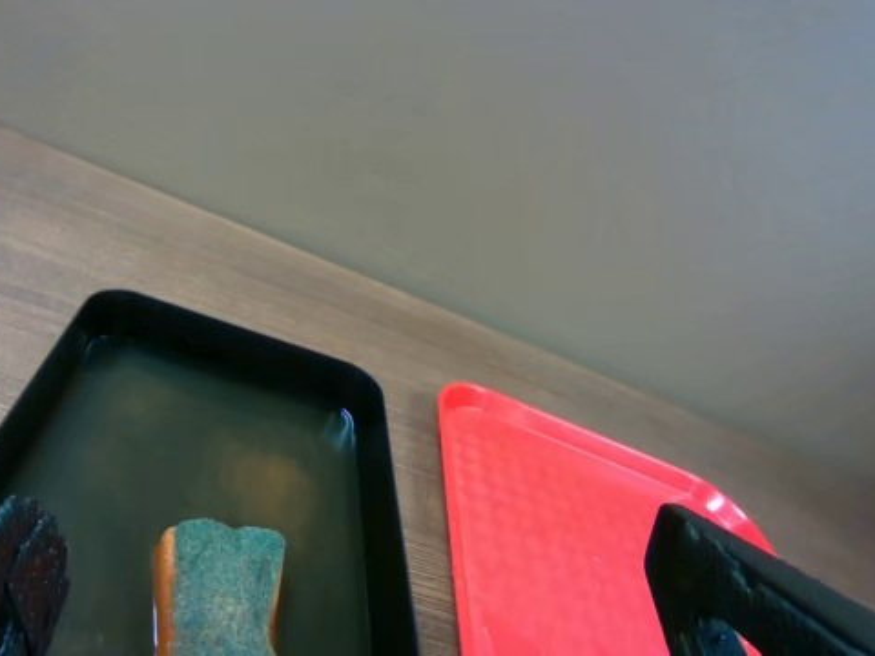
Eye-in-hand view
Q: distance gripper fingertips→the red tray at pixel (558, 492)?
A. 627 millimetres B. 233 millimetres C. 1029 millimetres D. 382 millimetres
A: D
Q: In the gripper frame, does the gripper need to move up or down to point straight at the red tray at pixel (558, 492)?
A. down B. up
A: A
